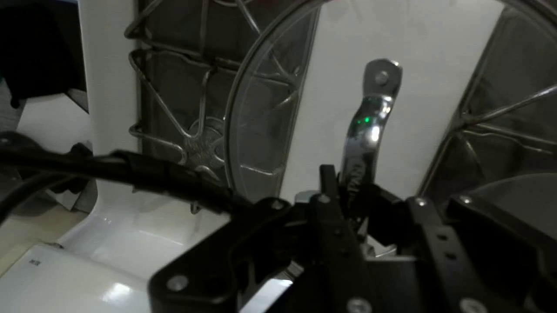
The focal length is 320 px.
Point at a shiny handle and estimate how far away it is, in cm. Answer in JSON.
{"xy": [367, 125], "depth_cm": 14.9}
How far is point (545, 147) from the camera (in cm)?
33.6
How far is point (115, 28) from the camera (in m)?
0.40
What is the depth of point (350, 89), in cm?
36.2
